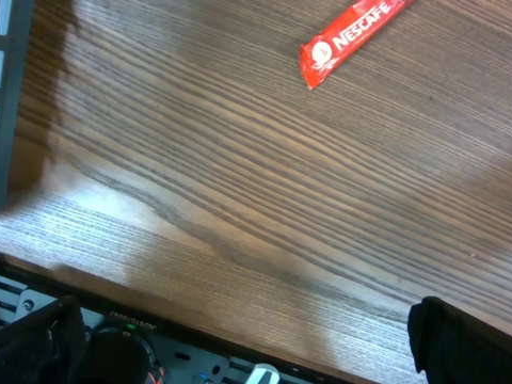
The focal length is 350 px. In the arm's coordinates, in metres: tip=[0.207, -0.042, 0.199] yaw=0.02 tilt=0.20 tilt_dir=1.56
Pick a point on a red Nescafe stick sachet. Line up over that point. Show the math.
Red Nescafe stick sachet: at (358, 17)
Where the gripper would land: (249, 168)
Error right in the image ≈ 0.081 m
Error up in the image ≈ 0.121 m
Image right, in the arm's axes = (cos(yaw), sin(yaw)) = (cos(0.02), sin(0.02)) = (1.000, 0.020)
Image up, in the arm's axes = (-sin(yaw), cos(yaw)) = (-0.020, 1.000)
Move = error right × image right + error up × image up = 0.081 × (1.000, 0.020) + 0.121 × (-0.020, 1.000) = (0.079, 0.123) m
Goal = tip + move = (0.207, -0.042) + (0.079, 0.123) = (0.286, 0.081) m
Distance to move = √(0.079² + 0.123²) = 0.146 m
Lined up already (within 0.02 m)? 0.146 ≥ 0.02, so no
